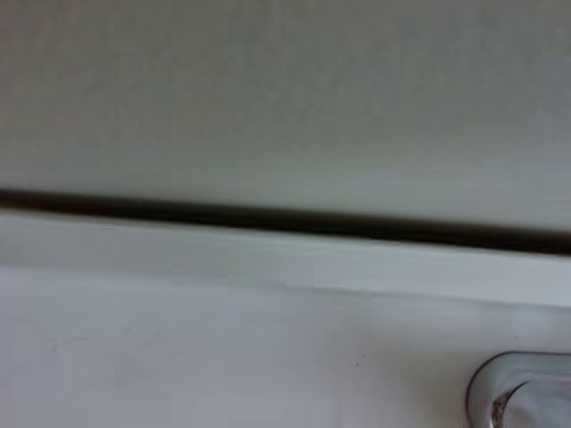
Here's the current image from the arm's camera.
The camera sees the spot at pixel <74, 392> at a depth of 239 mm.
The estimated depth of the spot at pixel <403, 398> from the camera is 254 mm.
The distance from the camera to the spot at pixel <515, 224> comes out to 218 mm.
The 3D distance between the spot at pixel <320, 110> and the spot at pixel <74, 392> comes to 164 mm.
